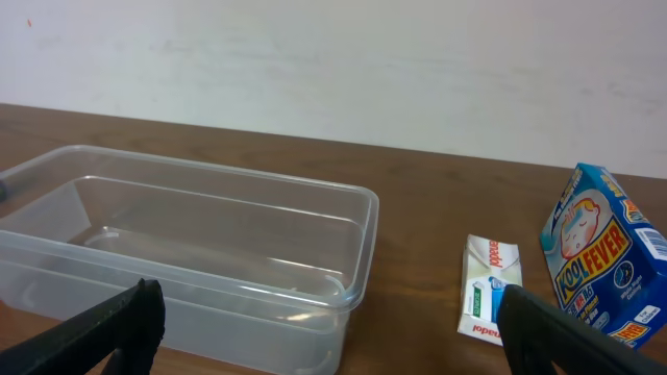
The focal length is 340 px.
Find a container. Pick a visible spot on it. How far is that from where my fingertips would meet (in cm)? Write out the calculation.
Where the fingertips would meet: at (329, 310), depth ≈ 9.5 cm
Container: at (251, 240), depth ≈ 34.7 cm
Ahead = object depth - fingertip depth = 34.7 - 9.5 = 25.2 cm
Right of the fingertips ≈ -8.1 cm
Down from the fingertips ≈ 2.1 cm
Straight-line distance = sqrt(ahead^2 + right^2 + down^2) = sqrt(25.2^2 + (-8.1)^2 + 2.1^2) = 26.6 cm
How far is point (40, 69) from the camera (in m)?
0.672
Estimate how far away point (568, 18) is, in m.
0.473
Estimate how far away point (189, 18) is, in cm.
56.9
